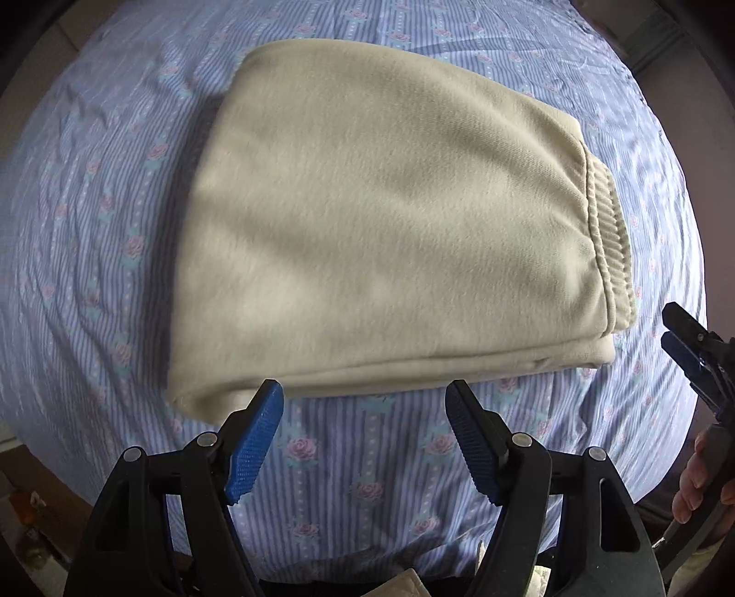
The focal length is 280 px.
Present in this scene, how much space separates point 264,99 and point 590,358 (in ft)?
0.97

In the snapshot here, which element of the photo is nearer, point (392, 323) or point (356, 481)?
point (392, 323)

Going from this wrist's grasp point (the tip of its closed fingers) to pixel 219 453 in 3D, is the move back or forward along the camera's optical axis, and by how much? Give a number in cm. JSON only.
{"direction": "back", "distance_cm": 6.6}

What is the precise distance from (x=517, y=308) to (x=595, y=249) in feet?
0.31

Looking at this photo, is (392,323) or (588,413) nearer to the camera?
(392,323)

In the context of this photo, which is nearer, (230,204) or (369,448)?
(230,204)

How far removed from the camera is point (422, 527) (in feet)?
0.62

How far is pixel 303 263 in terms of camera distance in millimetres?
136

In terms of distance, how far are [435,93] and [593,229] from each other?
0.491ft

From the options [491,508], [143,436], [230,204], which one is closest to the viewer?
[230,204]

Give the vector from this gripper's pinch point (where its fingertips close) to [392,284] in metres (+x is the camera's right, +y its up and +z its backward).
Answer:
(0.014, 0.049, -0.009)

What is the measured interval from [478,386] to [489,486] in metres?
0.14

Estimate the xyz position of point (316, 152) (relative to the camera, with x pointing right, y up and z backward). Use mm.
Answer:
(-27, 90, -140)

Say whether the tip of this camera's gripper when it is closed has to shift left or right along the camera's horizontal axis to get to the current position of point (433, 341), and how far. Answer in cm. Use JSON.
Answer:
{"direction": "right", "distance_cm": 3.5}

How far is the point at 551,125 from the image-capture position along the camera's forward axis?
5.74 inches

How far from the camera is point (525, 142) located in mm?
145

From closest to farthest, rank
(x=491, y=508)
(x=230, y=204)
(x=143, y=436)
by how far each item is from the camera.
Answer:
(x=230, y=204) < (x=143, y=436) < (x=491, y=508)

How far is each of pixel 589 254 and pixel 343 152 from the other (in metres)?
0.18

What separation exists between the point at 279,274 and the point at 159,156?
0.18m

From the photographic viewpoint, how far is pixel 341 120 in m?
0.14

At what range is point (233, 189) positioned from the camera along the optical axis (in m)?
0.14

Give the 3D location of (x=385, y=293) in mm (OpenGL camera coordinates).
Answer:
(10, 9, -139)

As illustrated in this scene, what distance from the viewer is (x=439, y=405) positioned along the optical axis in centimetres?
19.1

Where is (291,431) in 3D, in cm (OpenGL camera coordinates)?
(-5.0, -8.3, -17.9)

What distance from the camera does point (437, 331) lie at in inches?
5.52

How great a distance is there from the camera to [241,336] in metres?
0.13

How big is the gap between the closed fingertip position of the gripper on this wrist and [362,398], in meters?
0.06
